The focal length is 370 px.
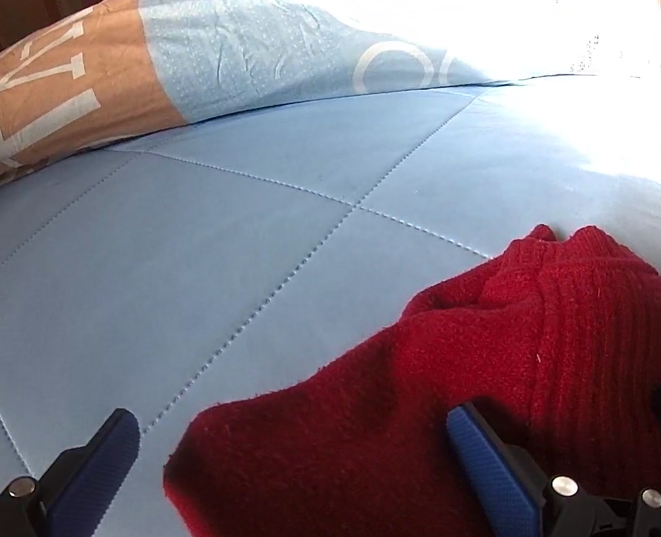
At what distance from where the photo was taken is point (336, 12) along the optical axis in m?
0.325

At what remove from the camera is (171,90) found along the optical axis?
325 millimetres

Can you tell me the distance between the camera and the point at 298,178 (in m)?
0.266

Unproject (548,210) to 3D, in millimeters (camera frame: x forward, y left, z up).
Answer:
(222, -149, 42)

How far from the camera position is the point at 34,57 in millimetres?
293

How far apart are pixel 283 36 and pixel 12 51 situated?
15.59 inches

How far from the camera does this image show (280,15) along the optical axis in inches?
12.51

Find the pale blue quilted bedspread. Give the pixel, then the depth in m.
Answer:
(166, 240), 0.235 m

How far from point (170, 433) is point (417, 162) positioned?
0.240 m

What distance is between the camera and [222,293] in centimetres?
19.9

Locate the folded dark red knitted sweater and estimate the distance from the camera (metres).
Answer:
(499, 417), 0.101 metres

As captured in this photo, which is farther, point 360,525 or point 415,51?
point 415,51

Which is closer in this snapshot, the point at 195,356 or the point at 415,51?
the point at 195,356

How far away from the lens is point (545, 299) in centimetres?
12.2

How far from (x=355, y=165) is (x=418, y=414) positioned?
0.665 feet

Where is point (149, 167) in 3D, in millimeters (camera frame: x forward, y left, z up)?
(314, 167, 99)

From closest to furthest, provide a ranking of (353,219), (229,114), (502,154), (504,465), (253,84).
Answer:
(504,465)
(353,219)
(502,154)
(253,84)
(229,114)

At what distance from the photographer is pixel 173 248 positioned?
22.9 centimetres

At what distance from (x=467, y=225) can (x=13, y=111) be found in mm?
477
